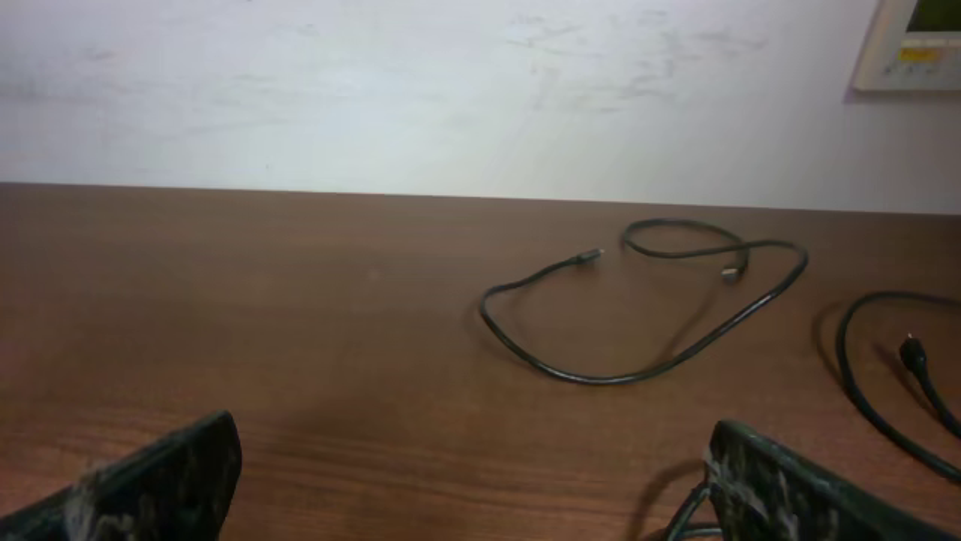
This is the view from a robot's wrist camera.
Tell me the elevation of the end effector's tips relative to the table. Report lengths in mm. 167 mm
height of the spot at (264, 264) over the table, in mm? 0 mm
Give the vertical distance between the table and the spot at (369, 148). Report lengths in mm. 62 mm
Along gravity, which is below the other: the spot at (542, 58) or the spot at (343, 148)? the spot at (343, 148)
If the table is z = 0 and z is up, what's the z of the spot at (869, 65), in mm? 163 mm
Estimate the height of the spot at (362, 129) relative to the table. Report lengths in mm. 85 mm
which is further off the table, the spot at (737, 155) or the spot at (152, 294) the spot at (737, 155)
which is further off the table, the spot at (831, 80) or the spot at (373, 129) the spot at (831, 80)
